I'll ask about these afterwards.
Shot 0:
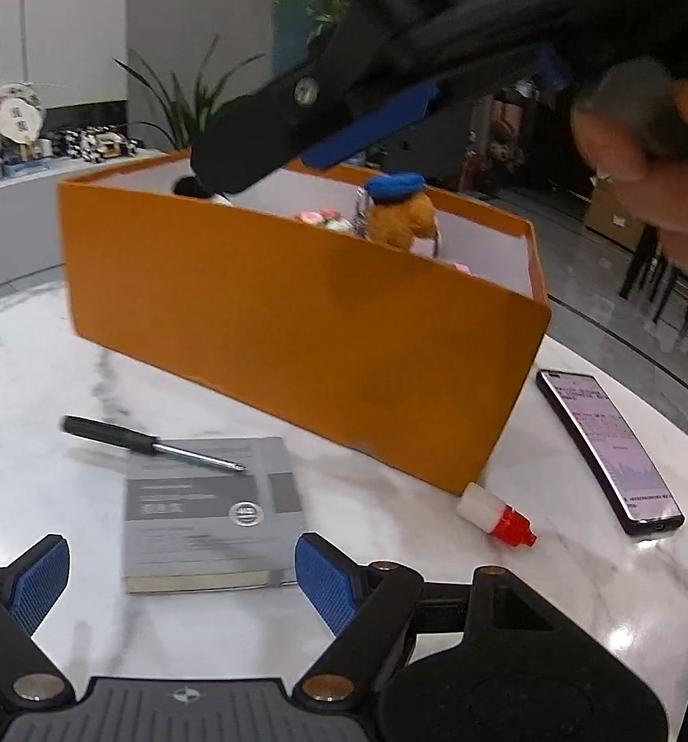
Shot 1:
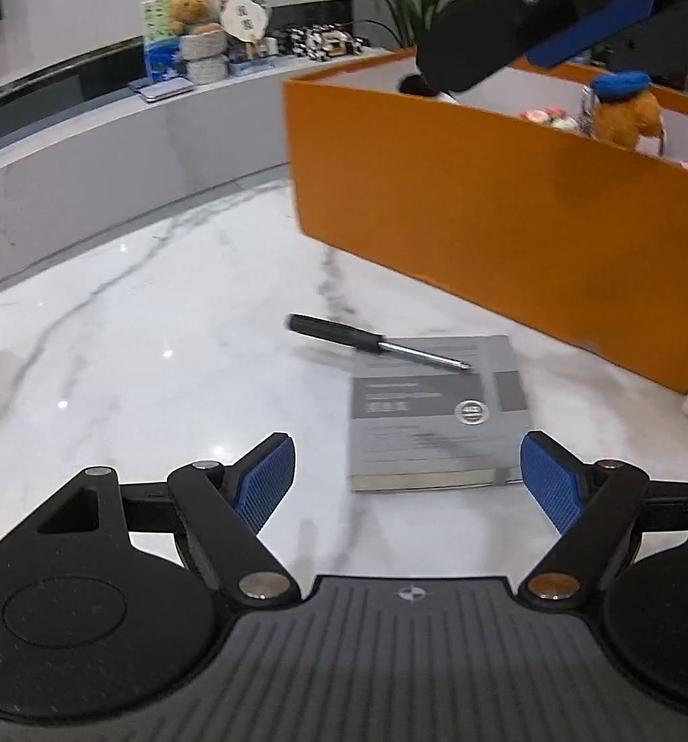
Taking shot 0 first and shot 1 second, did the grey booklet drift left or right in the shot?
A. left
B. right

B

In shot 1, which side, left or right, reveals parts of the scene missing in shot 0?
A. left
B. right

A

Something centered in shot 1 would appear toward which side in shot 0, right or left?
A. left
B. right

A

